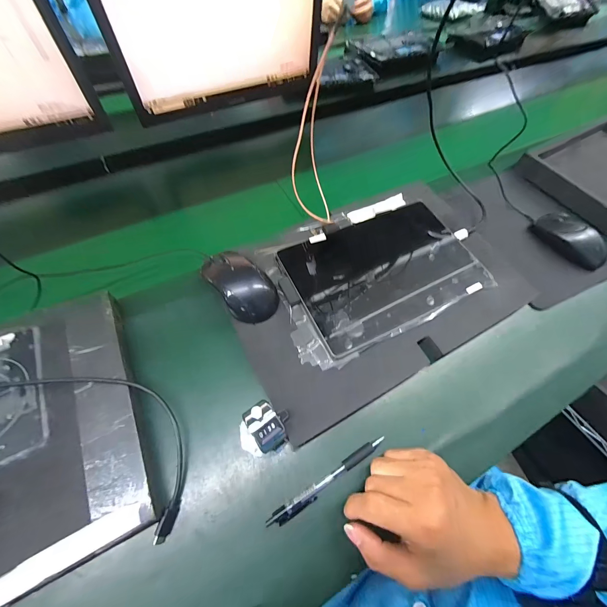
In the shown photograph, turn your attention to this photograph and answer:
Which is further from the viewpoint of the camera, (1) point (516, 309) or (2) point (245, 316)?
(1) point (516, 309)

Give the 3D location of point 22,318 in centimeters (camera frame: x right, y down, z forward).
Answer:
(-32.8, 1.8, 32.9)

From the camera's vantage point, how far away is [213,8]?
1.861 ft

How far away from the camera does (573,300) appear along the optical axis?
407 millimetres

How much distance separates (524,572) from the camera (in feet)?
0.755

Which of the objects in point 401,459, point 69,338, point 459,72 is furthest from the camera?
point 459,72

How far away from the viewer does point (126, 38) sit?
492 millimetres

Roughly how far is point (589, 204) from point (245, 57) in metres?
0.744

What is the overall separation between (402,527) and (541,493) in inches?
5.48

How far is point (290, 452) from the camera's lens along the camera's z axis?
301 millimetres

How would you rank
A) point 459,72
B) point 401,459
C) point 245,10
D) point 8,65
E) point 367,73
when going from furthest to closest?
1. point 459,72
2. point 367,73
3. point 245,10
4. point 8,65
5. point 401,459

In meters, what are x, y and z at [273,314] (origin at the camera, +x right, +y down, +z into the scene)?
(-0.038, 0.014, 0.352)

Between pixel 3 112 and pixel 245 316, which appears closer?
pixel 245 316

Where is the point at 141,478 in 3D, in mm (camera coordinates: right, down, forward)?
(-149, 162, 260)

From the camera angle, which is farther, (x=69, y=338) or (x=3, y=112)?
(x=3, y=112)

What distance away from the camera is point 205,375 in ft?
1.135

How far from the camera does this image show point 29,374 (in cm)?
29.0

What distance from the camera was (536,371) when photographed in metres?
0.368

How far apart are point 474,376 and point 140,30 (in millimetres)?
786

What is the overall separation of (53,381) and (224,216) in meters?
0.598

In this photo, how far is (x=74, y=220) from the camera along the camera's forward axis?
1.716 feet

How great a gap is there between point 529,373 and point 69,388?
54.1 cm

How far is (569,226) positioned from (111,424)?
67.4cm
